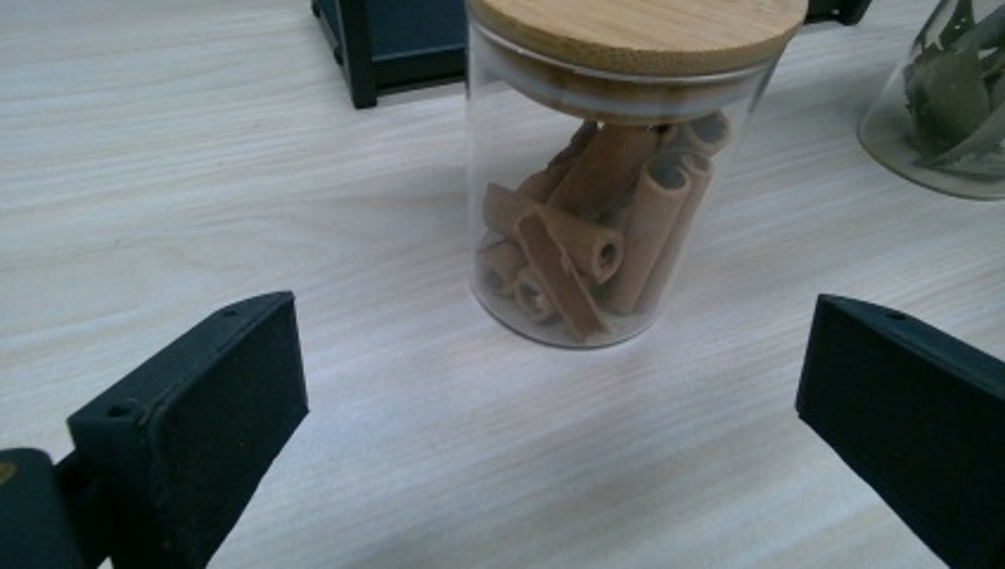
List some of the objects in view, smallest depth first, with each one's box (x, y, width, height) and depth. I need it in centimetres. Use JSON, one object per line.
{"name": "cinnamon stick", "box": [649, 123, 34, 26], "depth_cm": 9.8}
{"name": "glass jar with wooden lid", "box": [467, 0, 339, 349], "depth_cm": 9.8}
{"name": "cinnamon stick", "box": [548, 121, 52, 47], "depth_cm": 9.9}
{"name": "cinnamon stick", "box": [673, 111, 57, 45], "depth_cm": 10.0}
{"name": "cinnamon stick", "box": [548, 123, 113, 97], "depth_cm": 10.3}
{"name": "cinnamon stick", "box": [635, 152, 78, 159], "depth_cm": 10.7}
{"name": "cinnamon stick", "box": [604, 152, 90, 161], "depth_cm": 10.8}
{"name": "cinnamon stick", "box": [514, 161, 60, 43], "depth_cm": 11.4}
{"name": "cinnamon stick", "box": [484, 185, 139, 99], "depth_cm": 12.2}
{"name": "cinnamon stick", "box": [517, 211, 90, 130], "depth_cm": 13.0}
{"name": "cinnamon stick", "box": [476, 239, 50, 57], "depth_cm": 13.7}
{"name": "cinnamon stick", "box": [514, 268, 43, 57], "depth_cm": 13.8}
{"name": "glass jar with leaves", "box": [858, 0, 147, 199], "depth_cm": 19.4}
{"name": "black metal rack", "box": [311, 0, 559, 109], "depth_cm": 22.8}

